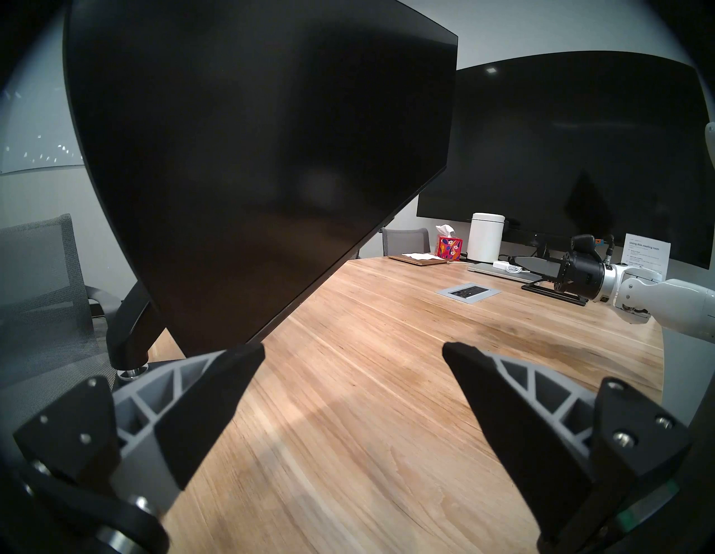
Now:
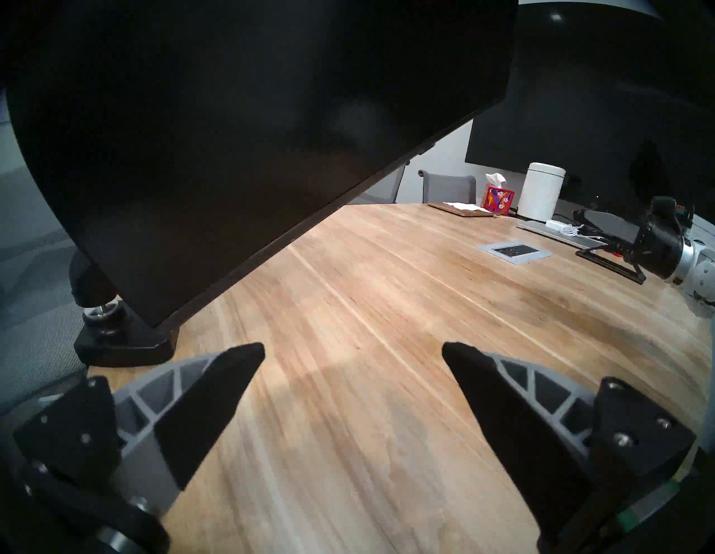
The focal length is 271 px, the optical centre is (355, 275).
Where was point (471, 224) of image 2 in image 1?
[428, 272]
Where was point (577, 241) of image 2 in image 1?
[522, 276]
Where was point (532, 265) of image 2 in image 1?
[484, 303]
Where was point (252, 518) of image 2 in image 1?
[302, 517]
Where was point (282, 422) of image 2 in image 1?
[307, 446]
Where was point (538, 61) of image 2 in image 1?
[474, 122]
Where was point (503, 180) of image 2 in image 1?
[451, 230]
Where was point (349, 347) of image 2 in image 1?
[346, 385]
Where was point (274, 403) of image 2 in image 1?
[297, 433]
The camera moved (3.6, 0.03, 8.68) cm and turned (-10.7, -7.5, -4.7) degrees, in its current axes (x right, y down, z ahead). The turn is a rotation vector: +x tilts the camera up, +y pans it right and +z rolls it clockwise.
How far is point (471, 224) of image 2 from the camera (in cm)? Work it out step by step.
Same point in image 1: (428, 272)
Lens distortion: small
With the camera's turn undone = (428, 272) rotated by (10.7, 7.5, 4.7) degrees = (472, 227)
Parallax in y = 227 - 224 = 3 px, too small to triangulate
Estimated depth ≈ 96.2 cm
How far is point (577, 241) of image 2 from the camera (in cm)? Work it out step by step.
Same point in image 1: (522, 276)
Lens distortion: too large to triangulate
Estimated depth ≈ 89.9 cm
